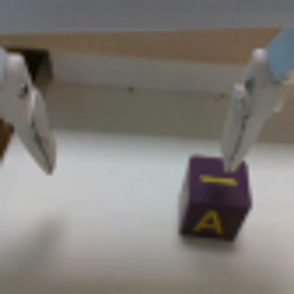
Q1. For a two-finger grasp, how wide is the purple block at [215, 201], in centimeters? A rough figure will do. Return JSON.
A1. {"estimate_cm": 4}

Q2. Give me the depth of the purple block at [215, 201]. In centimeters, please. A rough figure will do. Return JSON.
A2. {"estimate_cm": 19}

